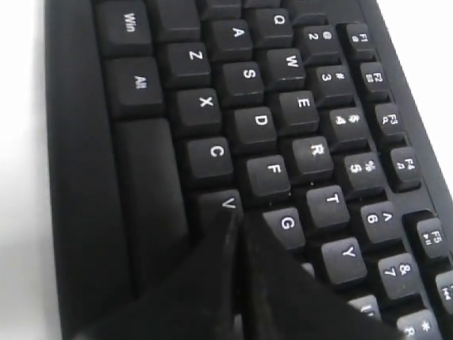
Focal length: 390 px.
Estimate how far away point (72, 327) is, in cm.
11.4
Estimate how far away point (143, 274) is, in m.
0.12
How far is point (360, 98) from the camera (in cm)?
16.3
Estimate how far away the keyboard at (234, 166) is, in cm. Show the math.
True size ≈ 14.8 cm
Endpoints: (50, 166), (439, 166)
Apparent size = 439 − 50 = 389 px
Distance from the camera = focal length × true size ÷ apparent size = 390 × 14.8 ÷ 389 = 14.8 cm
